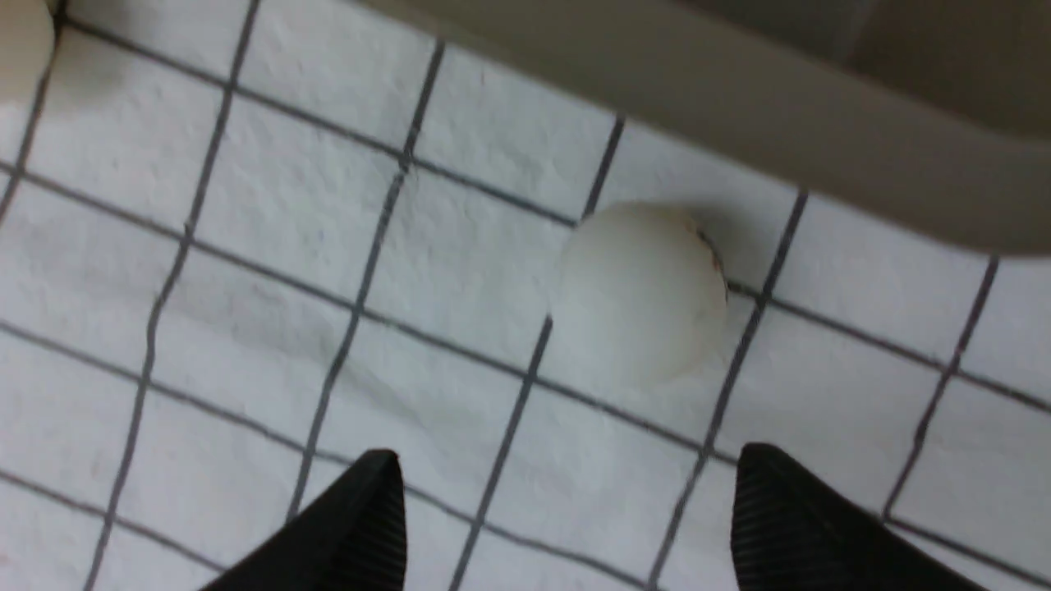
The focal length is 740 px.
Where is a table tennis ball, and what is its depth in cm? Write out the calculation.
Position in the image: (640, 298)
Opposite edges: (639, 203), (639, 385)
Size in the image = 385 − 203 = 182 px
Physical size ≈ 4.0 cm
Distance = focal length × physical size / size in the image = 740 × 4.0 / 182 = 16.3 cm
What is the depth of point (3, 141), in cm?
19.6
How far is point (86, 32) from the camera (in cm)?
19.1
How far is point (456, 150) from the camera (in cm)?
18.8
